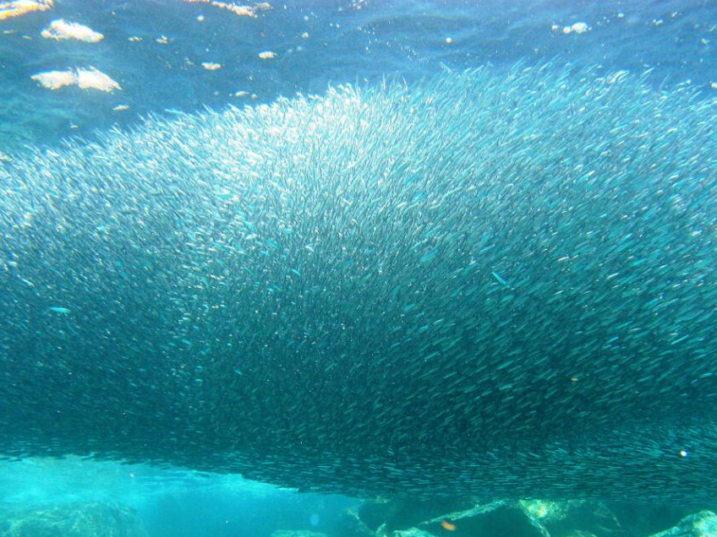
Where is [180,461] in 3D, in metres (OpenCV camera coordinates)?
(-3.65, 3.99, 10.25)

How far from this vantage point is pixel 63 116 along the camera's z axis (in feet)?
35.5

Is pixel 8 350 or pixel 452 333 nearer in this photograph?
pixel 452 333

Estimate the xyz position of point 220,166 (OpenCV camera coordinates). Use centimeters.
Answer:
(-213, -158, 766)

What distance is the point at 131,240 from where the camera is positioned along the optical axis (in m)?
7.40

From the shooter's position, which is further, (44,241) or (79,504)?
(79,504)

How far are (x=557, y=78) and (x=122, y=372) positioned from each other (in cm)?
865

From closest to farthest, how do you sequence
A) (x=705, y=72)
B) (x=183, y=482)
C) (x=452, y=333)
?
(x=452, y=333), (x=705, y=72), (x=183, y=482)

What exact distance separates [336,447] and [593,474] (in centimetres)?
428

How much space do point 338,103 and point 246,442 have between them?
5953 millimetres

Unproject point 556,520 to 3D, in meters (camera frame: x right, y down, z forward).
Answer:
(4.48, 5.69, 10.64)

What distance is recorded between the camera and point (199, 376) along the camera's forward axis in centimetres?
771

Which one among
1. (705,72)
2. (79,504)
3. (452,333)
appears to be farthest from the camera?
(79,504)

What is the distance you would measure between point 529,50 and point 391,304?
255 inches

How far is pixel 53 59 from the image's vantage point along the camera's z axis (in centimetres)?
942

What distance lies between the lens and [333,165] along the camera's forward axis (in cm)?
703

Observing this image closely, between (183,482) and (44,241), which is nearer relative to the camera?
(44,241)

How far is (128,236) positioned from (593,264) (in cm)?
664

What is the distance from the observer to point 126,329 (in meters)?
7.65

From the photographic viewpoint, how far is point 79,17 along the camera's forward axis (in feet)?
28.2

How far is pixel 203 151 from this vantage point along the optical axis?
793 cm

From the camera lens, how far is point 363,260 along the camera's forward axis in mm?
6595

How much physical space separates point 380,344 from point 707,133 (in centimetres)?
640
